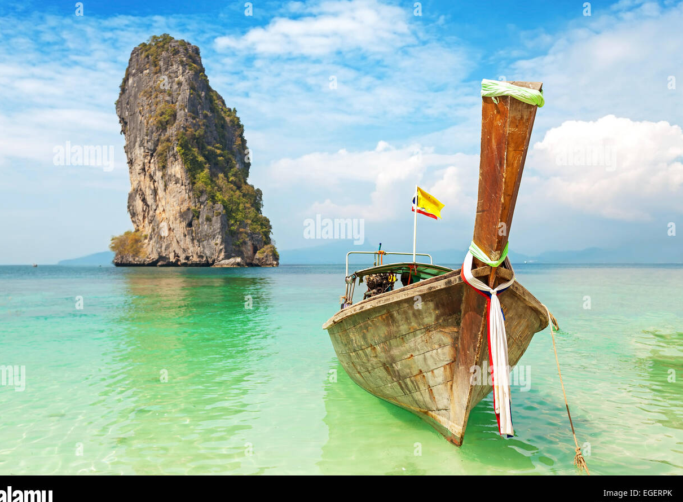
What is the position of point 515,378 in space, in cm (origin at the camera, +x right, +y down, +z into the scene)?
(380, 279, 919)

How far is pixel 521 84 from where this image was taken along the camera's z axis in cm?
394

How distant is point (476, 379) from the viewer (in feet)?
16.5

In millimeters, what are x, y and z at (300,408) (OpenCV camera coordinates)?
(-729, 2811, 7425)

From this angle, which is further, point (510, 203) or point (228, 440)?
point (228, 440)

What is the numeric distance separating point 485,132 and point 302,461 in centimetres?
446

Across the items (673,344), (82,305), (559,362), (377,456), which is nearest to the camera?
(377,456)

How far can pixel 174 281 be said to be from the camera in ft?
141

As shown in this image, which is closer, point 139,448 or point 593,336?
point 139,448

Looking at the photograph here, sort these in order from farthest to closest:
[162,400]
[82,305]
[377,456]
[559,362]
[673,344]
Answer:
[82,305]
[673,344]
[559,362]
[162,400]
[377,456]

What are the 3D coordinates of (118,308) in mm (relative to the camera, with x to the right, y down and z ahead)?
(-11683, 3042, 21670)

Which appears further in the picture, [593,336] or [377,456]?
[593,336]

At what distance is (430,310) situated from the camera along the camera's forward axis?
5.23m

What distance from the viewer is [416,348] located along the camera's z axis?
5464 mm

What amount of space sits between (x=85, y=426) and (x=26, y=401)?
2.17 metres

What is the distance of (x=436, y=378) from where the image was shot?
17.8ft

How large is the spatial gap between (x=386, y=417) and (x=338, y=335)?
1575 mm

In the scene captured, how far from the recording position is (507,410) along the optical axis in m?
4.76

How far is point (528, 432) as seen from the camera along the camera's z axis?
20.3 feet

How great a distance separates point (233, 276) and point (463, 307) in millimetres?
51333

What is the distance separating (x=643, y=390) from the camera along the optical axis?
8.29 metres

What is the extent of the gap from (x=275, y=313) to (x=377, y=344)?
15423 millimetres
